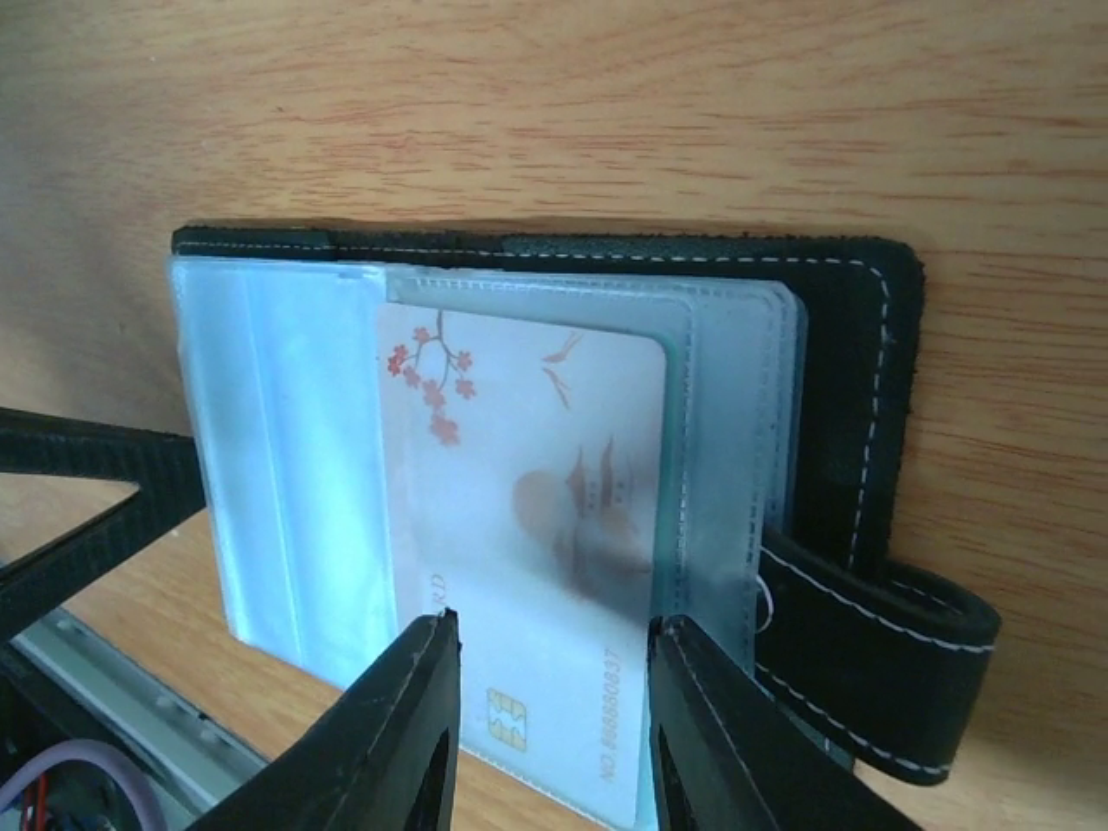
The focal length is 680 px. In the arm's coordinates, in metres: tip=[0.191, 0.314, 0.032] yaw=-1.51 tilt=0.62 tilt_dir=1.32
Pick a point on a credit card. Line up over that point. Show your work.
Credit card: at (520, 468)
Spot straight below the gripper: (602, 608)
Error right in the picture ≈ -0.015 m
Error up in the picture ≈ 0.020 m
Picture right, in the arm's axes = (cos(yaw), sin(yaw)) = (cos(-1.51), sin(-1.51)) = (0.061, -0.998)
Picture up, in the arm's axes = (-sin(yaw), cos(yaw)) = (0.998, 0.061)
Move = error right * picture right + error up * picture up = -0.015 * (0.061, -0.998) + 0.020 * (0.998, 0.061) = (0.019, 0.016) m
Goal = tip + move = (0.191, 0.314) + (0.019, 0.016) = (0.210, 0.330) m
Length of the move = sqrt(0.019^2 + 0.016^2) = 0.025 m
Lined up before moving (within 0.02 m)? 0.025 >= 0.02, so no
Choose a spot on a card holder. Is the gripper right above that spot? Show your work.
Card holder: at (849, 347)
Spot straight below the gripper: (602, 608)
Error right in the picture ≈ 0.031 m
Error up in the picture ≈ 0.043 m
Picture right, in the arm's axes = (cos(yaw), sin(yaw)) = (cos(-1.51), sin(-1.51)) = (0.061, -0.998)
Picture up, in the arm's axes = (-sin(yaw), cos(yaw)) = (0.998, 0.061)
Move = error right * picture right + error up * picture up = 0.031 * (0.061, -0.998) + 0.043 * (0.998, 0.061) = (0.045, -0.028) m
Goal = tip + move = (0.191, 0.314) + (0.045, -0.028) = (0.236, 0.286) m
Length of the move = sqrt(0.045^2 + (-0.028)^2) = 0.053 m
Lined up (within 0.02 m)? 0.053 >= 0.02, so no
